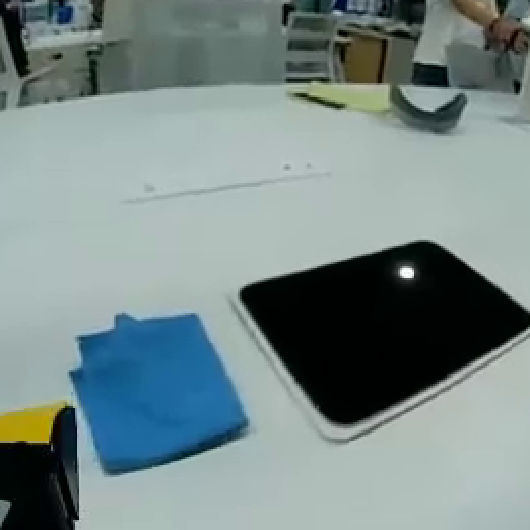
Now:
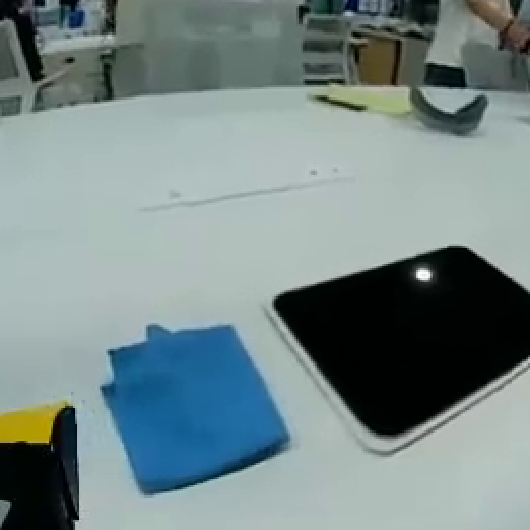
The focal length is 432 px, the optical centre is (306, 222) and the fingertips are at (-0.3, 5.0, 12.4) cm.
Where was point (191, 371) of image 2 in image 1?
[156, 358]
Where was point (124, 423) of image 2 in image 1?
[91, 407]
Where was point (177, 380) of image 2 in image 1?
[142, 367]
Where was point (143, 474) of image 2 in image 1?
[106, 453]
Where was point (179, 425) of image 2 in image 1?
[143, 410]
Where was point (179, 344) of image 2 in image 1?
[145, 331]
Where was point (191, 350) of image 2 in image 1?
[157, 337]
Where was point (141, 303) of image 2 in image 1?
[118, 295]
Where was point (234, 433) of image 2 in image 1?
[195, 419]
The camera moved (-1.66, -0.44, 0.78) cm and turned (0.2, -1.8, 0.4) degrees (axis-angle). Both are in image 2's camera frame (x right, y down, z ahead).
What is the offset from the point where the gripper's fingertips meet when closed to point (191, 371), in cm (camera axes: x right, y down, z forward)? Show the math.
In image 1: (156, 358)
Lens distortion: too large to triangulate
Depth by eye ≈ 26.0 cm
Right of the camera ≈ -7.4 cm
Down from the camera ≈ 9.6 cm
From the fingertips = (right, down, depth) - fingertips = (-7.4, 9.6, 26.0) - (-0.3, 5.0, 12.4) = (-7.1, 4.6, 13.6) cm
Between the fingers? no
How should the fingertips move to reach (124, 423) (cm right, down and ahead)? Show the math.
In image 1: (91, 407)
Lens distortion: too large to triangulate
Depth by eye ≈ 22.4 cm
Right of the camera ≈ -11.0 cm
Down from the camera ≈ 12.1 cm
From the fingertips = (right, down, depth) - fingertips = (-11.0, 12.1, 22.4) - (-0.3, 5.0, 12.4) = (-10.7, 7.1, 10.0) cm
Between the fingers? no
